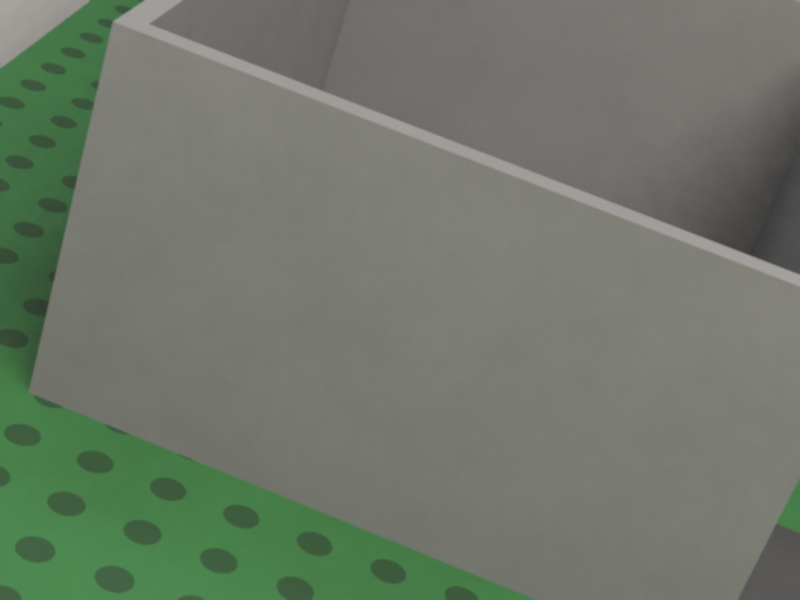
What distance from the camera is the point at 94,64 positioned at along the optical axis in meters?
1.00

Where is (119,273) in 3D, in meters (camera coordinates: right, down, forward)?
(-0.112, -0.011, 0.663)

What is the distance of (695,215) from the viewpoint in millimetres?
1007

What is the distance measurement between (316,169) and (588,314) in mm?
115

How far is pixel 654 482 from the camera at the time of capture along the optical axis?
0.64 m

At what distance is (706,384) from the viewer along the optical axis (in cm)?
62.0

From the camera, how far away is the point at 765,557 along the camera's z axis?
2.429ft

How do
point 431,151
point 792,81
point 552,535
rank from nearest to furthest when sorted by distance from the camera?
point 431,151 → point 552,535 → point 792,81

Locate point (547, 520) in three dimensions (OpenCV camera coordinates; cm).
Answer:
(5.9, 8.8, 66.2)

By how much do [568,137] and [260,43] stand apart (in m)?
0.26

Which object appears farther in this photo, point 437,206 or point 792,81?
point 792,81

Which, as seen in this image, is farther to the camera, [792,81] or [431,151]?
[792,81]

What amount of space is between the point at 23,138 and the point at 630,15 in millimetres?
353

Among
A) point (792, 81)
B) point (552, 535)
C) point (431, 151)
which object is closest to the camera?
point (431, 151)

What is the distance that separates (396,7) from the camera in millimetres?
999

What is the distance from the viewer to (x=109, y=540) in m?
0.63

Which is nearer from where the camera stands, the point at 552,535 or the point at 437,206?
the point at 437,206

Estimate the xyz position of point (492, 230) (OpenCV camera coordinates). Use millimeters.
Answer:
(34, -26, 616)

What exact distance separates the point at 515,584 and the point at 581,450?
7.0cm

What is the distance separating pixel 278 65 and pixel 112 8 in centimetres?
25.4

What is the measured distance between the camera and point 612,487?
2.127ft

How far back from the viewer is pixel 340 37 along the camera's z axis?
1.01m
